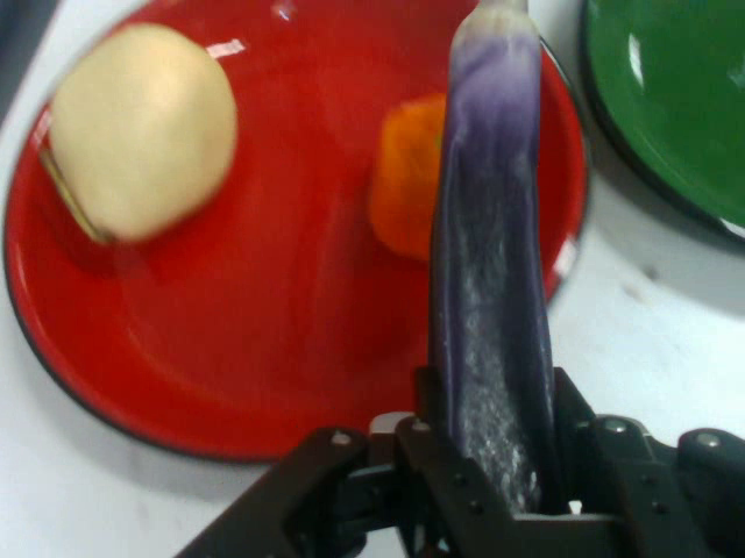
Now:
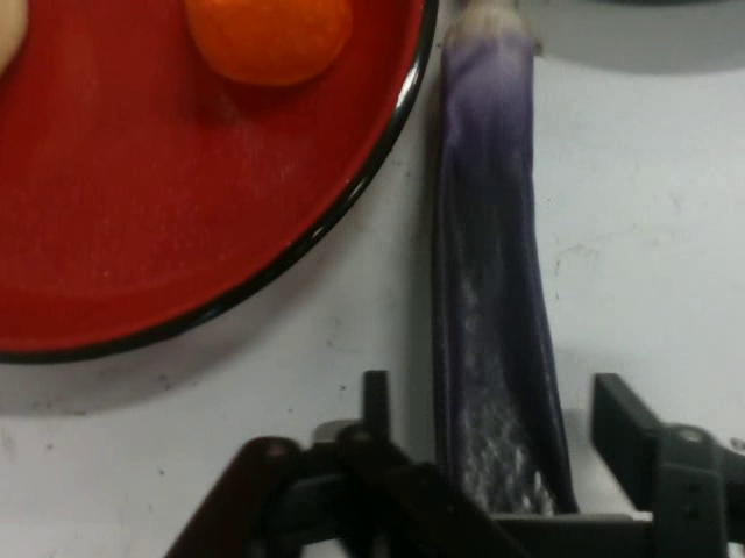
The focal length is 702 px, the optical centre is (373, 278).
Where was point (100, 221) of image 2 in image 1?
[259, 340]
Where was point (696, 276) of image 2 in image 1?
out of view
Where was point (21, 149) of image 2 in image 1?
[202, 264]
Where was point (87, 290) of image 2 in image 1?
[239, 398]
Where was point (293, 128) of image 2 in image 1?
hidden
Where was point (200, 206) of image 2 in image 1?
[345, 346]
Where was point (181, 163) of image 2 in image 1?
[334, 305]
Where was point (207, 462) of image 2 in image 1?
out of view
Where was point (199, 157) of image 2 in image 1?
[351, 303]
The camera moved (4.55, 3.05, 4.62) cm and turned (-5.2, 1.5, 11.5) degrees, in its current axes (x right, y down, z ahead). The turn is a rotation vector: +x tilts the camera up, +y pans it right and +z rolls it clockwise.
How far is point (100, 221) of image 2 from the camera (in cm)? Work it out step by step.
Same point in image 1: (259, 340)
Lens distortion: small
Without the rotation = (259, 340) rotated by (5.2, -1.5, -11.5) degrees = (249, 300)
Parallax in x = 249 − 100 = 149 px
Pixels from centre = 249 − 373 = -124 px
Depth = (focal length × move right − pixels from centre × move ahead) ÷ parallax = (702 × 4.55 − (-124) × 4.62) ÷ 149 = (3194.1 − (-572.88)) ÷ 149 = 3766.98 ÷ 149 = 25.3 cm
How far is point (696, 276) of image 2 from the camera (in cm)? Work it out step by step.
Same point in image 1: out of view, so can't triangulate
Estimated depth ≈ 22.4 cm
